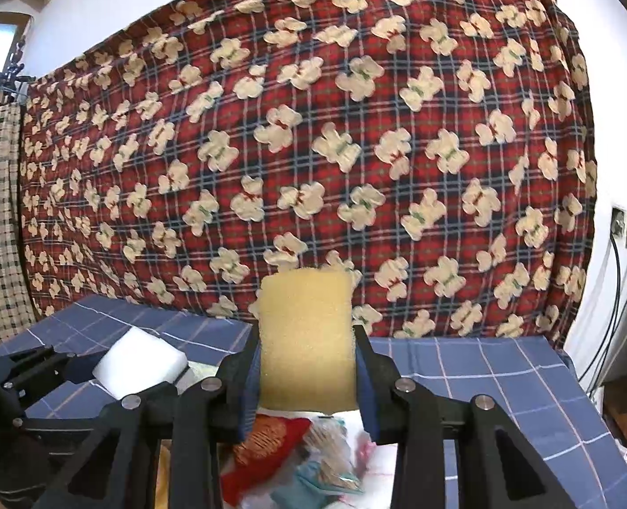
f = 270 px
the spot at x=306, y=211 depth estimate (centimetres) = 43.8
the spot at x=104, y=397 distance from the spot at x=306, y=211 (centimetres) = 43.7
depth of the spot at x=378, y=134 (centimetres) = 38.9
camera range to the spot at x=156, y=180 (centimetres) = 45.5
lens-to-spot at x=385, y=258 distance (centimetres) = 45.1
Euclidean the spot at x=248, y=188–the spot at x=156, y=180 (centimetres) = 20.4
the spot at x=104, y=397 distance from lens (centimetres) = 26.9
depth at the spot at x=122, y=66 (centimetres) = 39.1
